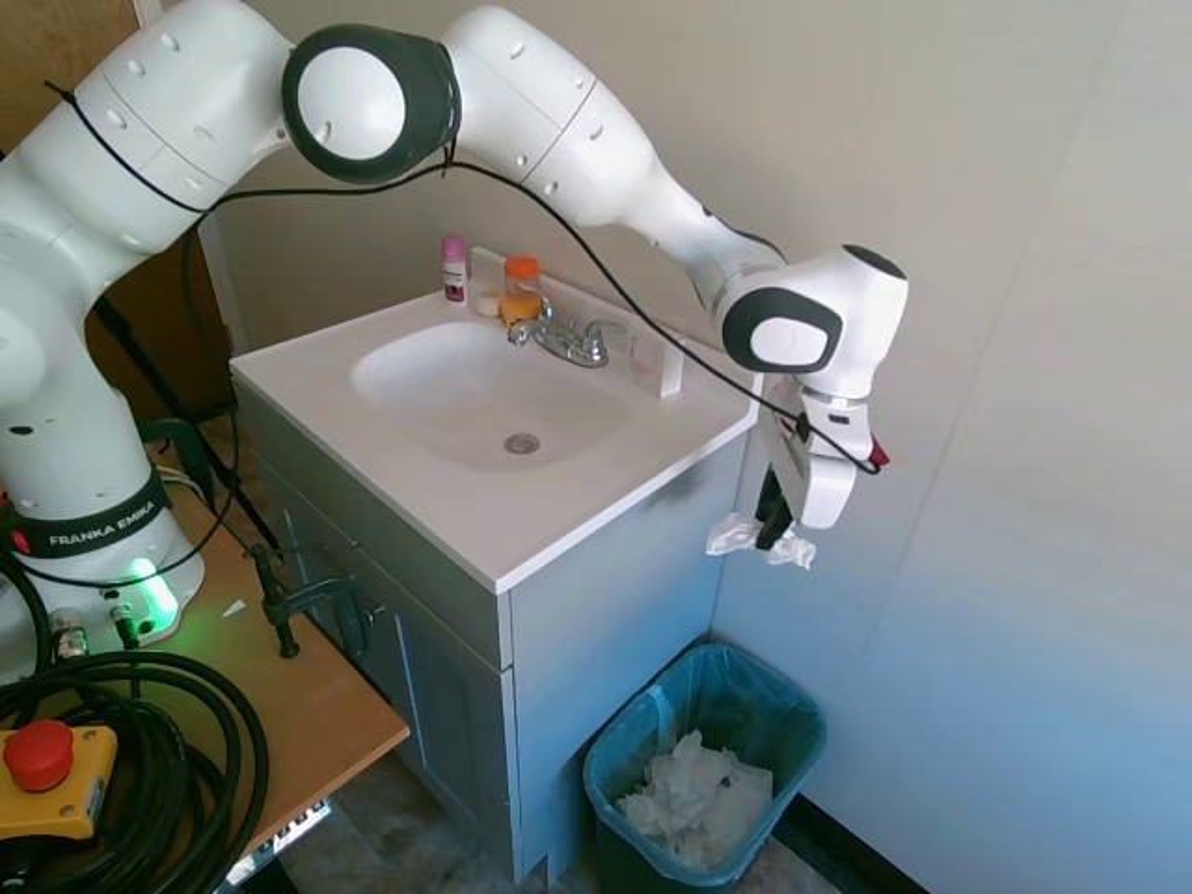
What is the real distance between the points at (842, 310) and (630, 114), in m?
0.26
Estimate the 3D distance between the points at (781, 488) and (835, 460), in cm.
10.6
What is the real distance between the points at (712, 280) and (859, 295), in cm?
14.1
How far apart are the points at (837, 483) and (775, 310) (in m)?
0.18
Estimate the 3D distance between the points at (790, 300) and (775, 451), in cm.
21.6
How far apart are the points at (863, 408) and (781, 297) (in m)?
0.16
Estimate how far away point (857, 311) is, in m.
0.66
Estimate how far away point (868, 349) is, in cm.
67.7
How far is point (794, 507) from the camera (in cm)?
72.7
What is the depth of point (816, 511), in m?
0.70
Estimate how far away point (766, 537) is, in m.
0.83
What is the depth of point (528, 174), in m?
0.58
